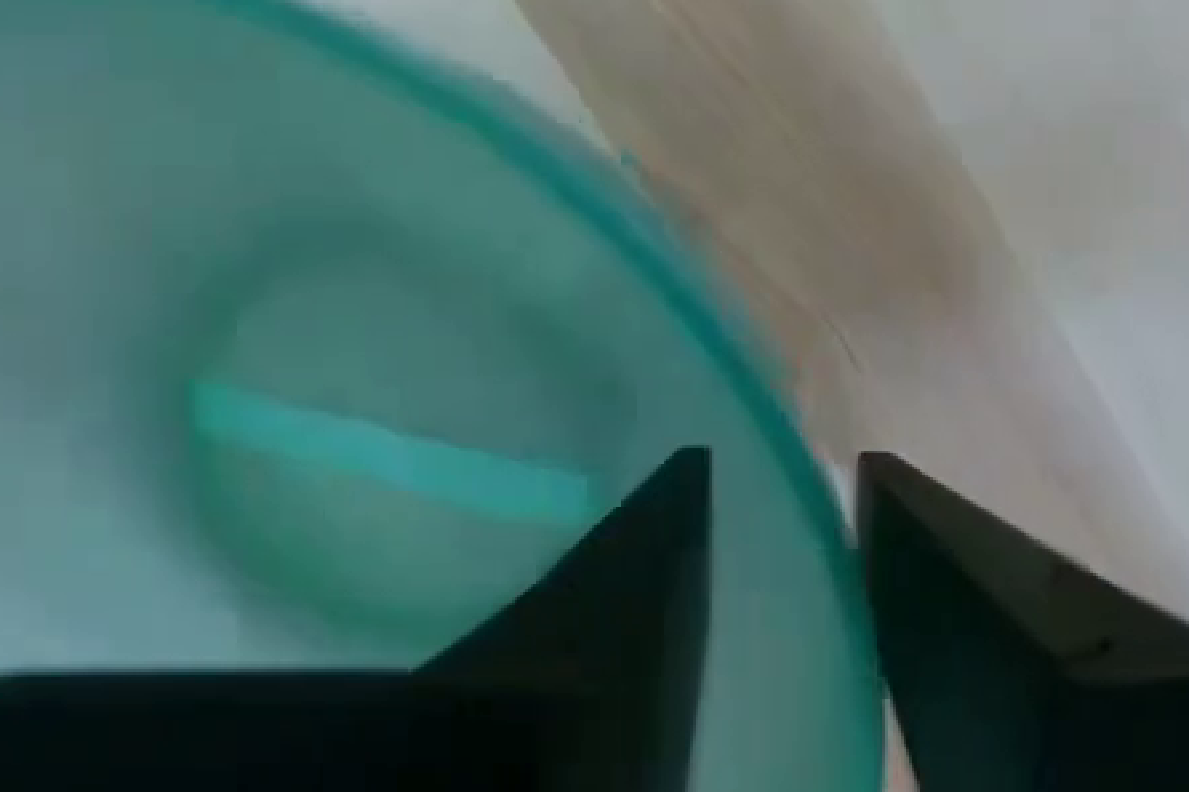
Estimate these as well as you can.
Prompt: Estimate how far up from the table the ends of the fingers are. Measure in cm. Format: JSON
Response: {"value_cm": 4.4}

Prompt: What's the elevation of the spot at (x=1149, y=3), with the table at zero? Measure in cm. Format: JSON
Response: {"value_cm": 0.0}

